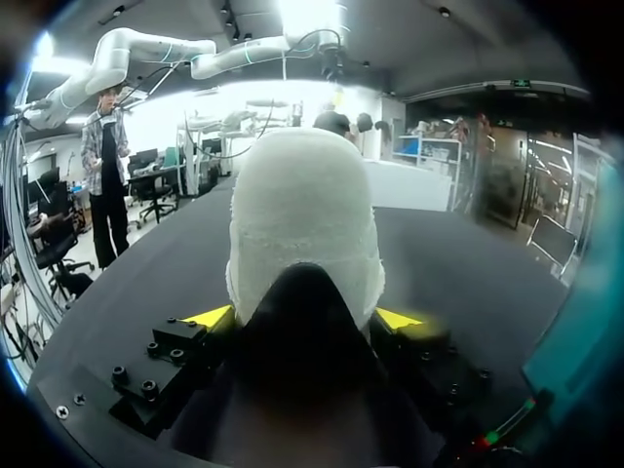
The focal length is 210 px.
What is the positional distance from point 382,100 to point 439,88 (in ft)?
5.437

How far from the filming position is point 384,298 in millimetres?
161

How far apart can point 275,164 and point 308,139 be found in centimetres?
1.8

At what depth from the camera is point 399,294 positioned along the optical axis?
0.543ft

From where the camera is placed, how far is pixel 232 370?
89 mm

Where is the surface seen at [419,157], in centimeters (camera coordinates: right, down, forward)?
(228.7, -158.6, 345.0)

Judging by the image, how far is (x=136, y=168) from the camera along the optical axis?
2.750 meters

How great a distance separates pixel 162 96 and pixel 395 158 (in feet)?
18.438

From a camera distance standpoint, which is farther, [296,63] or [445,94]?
[296,63]

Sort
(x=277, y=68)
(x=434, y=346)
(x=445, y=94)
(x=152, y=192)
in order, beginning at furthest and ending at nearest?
(x=277, y=68)
(x=445, y=94)
(x=152, y=192)
(x=434, y=346)

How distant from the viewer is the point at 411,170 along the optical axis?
408mm

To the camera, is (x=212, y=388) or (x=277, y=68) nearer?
(x=212, y=388)

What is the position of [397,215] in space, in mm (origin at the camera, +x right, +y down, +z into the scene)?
(185, -42, 385)

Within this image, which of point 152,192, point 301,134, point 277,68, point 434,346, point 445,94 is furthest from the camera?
point 277,68

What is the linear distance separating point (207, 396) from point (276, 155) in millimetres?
123

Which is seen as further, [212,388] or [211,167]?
[211,167]

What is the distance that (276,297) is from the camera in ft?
0.253

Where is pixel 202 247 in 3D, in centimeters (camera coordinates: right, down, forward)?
(-12.9, 1.3, 23.6)

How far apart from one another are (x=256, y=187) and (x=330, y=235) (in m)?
0.035

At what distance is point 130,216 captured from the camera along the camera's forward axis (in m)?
2.482

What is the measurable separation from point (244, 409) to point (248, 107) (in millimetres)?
1698

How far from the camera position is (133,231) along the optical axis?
210.4 centimetres

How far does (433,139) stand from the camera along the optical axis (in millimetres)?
2955
